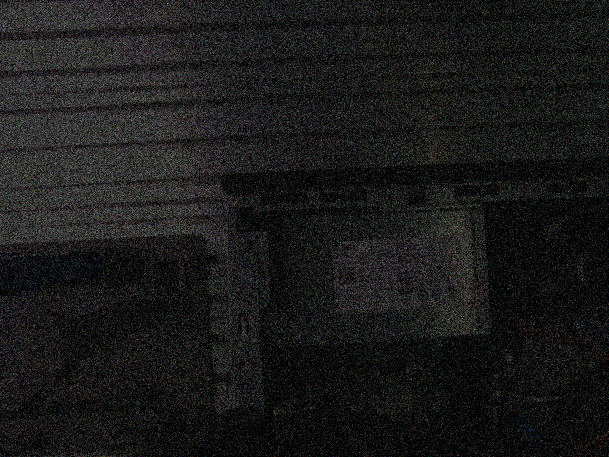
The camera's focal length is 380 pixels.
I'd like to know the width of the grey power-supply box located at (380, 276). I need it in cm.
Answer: roughly 7.6 cm
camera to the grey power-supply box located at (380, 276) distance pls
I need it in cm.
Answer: 22.4 cm from the camera.
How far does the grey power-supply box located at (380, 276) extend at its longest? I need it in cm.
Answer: Probably 12.0 cm.
